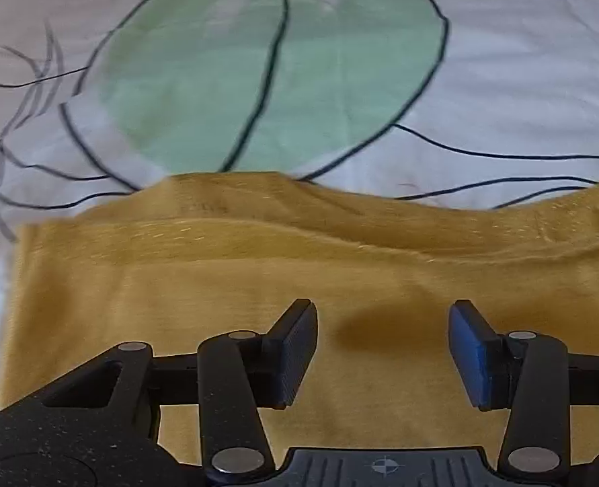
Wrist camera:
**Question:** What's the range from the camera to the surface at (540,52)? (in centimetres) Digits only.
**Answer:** 27.3

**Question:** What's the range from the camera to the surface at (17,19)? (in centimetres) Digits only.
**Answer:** 33.8

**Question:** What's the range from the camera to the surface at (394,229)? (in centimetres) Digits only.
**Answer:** 20.6

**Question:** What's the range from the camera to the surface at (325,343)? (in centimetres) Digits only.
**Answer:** 17.5

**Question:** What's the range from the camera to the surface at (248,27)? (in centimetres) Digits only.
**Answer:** 30.5

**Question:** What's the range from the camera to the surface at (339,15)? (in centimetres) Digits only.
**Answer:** 30.6

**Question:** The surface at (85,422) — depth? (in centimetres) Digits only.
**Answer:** 7.2

